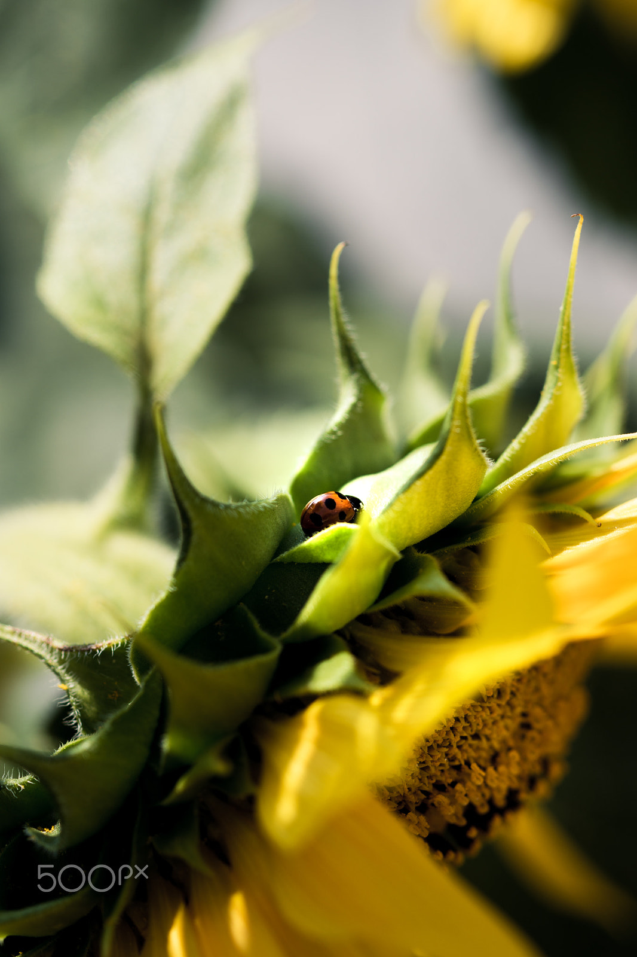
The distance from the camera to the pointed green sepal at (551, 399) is 0.15 meters.
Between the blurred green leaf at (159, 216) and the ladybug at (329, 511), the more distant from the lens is the blurred green leaf.
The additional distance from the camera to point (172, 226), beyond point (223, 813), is 0.03 meters.
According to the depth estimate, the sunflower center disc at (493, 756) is 0.16 meters from the camera.
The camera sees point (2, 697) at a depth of 0.22 meters.
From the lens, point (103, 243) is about 0.18 meters away.
